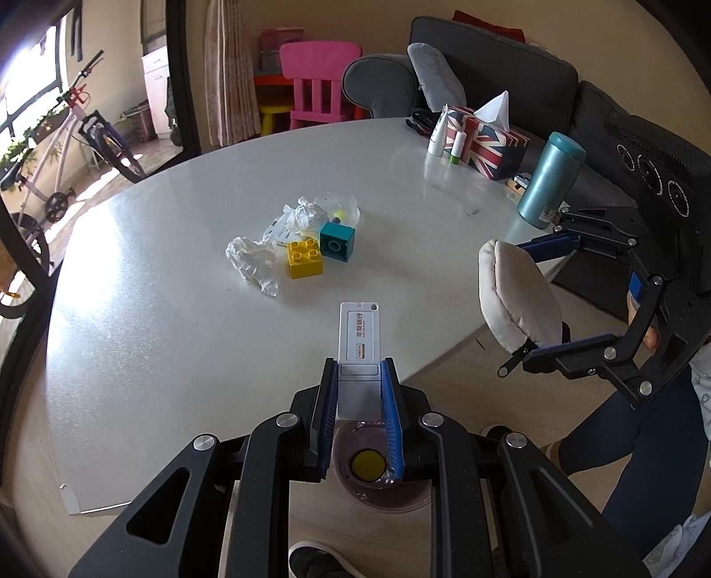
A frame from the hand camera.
How far off is the point at (x=496, y=419) from the point at (x=431, y=399) (millimetres)? A rough figure will do. Write numbers in words.
one hundred ninety-nine millimetres
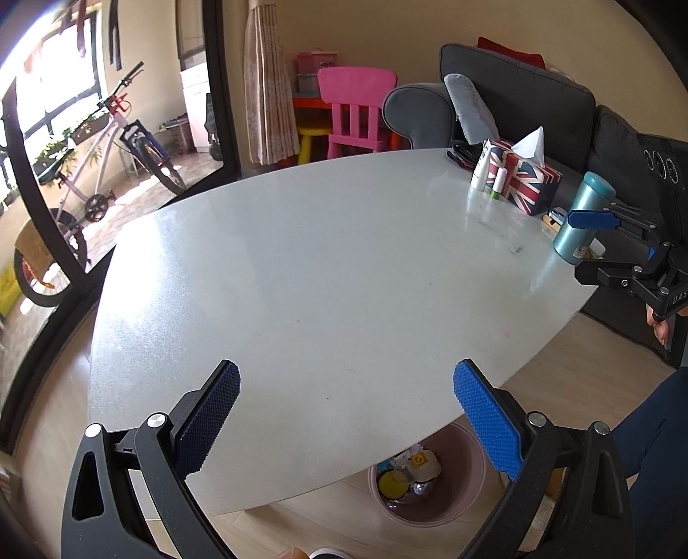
How far off is the point at (x=304, y=71) from the point at (x=282, y=300) (millimetres)? A rough figure will do. Write numbers in words.
one thousand six hundred four millimetres
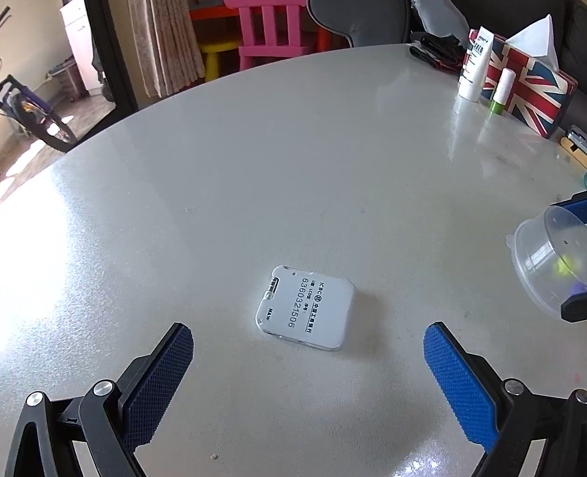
How far off is the point at (x=325, y=215) from the point at (x=191, y=365) (millimetres)? A rough figure will do. Write numbers in words.
one hundred twenty-five millimetres
